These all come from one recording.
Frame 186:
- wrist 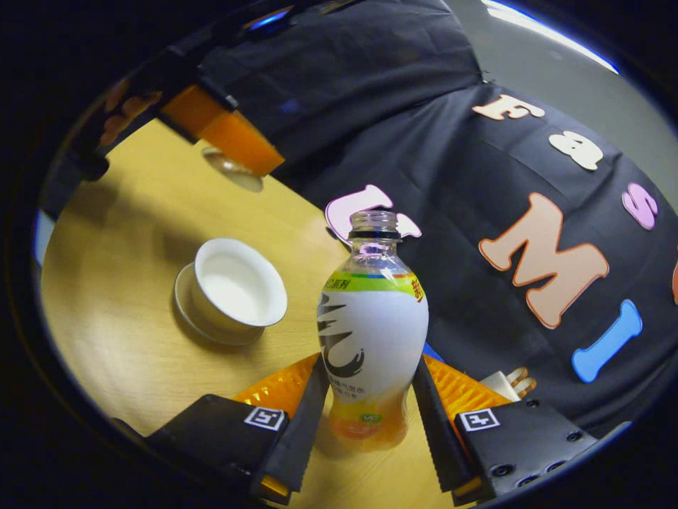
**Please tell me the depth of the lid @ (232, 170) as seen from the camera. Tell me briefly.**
The depth is 17.6 cm.

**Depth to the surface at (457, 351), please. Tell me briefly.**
About 59.4 cm.

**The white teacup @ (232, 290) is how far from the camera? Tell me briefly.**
20.0 cm, roughly.

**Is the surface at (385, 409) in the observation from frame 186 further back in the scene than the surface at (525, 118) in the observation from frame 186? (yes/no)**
No

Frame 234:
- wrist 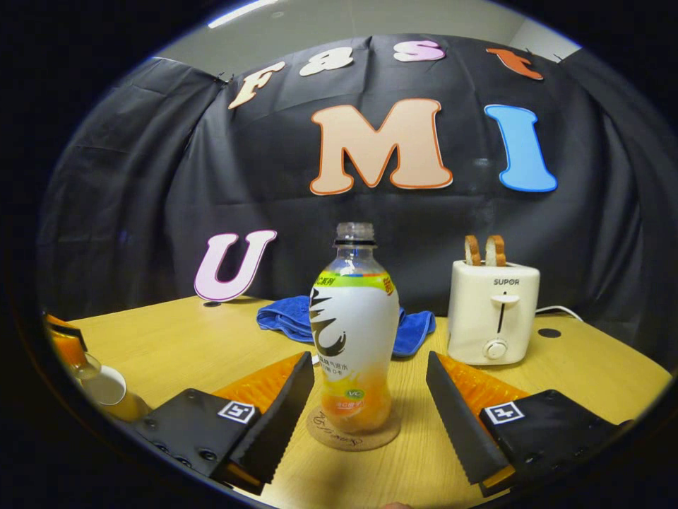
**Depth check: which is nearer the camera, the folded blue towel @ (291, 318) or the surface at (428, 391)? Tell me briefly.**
The surface at (428, 391) is the nearer one.

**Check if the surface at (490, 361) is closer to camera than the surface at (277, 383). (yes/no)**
No

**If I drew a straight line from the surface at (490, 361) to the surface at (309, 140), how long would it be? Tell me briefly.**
About 80.0 cm.

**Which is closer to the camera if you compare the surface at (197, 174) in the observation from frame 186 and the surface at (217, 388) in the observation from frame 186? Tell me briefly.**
The nearer one is the surface at (217, 388) in the observation from frame 186.

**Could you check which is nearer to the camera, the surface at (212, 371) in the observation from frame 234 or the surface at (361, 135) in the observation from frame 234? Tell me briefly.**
That's the surface at (212, 371) in the observation from frame 234.

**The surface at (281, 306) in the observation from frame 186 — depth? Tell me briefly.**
Somewhere near 20.4 cm.

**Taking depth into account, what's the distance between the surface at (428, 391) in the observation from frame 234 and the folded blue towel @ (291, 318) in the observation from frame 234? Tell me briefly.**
It comes to 32.8 cm.

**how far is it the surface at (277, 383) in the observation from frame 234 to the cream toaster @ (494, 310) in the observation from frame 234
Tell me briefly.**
They're about 31.1 cm apart.

